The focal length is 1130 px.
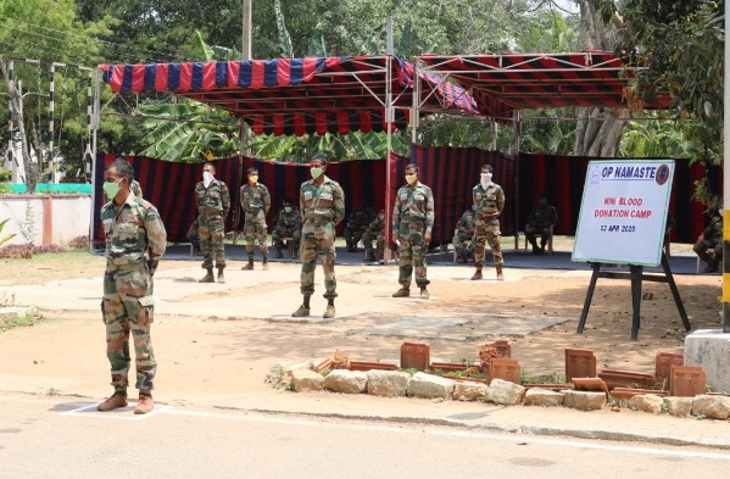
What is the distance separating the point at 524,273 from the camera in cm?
2078

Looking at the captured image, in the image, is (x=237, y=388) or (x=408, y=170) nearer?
(x=237, y=388)

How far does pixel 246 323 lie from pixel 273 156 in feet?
63.2

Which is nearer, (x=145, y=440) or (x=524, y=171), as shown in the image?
(x=145, y=440)

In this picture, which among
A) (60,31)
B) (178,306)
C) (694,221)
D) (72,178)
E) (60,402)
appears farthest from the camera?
(72,178)

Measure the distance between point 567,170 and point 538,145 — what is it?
358 inches

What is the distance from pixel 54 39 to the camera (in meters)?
39.9

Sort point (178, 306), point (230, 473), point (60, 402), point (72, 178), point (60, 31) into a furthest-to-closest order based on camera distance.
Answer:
point (72, 178) > point (60, 31) > point (178, 306) > point (60, 402) > point (230, 473)

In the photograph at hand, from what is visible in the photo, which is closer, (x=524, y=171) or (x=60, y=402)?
(x=60, y=402)

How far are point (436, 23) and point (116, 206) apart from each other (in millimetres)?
34189

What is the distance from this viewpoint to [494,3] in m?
36.1

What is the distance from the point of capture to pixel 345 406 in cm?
851

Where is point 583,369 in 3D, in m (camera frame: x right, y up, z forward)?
(1.68, -1.01, 8.79)

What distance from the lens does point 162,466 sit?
258 inches

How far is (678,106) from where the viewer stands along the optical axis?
12.8m

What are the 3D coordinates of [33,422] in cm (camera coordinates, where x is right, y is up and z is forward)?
(-232, -128, 791)

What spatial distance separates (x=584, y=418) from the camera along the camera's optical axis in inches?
315

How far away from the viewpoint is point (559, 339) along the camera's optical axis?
12.1 m

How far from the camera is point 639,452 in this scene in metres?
7.02

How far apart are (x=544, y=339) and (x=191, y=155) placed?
68.5ft

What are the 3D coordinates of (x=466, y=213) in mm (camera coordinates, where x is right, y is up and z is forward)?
(2059, 522, 23079)

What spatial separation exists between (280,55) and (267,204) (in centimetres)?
2014

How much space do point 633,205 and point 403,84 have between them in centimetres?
993
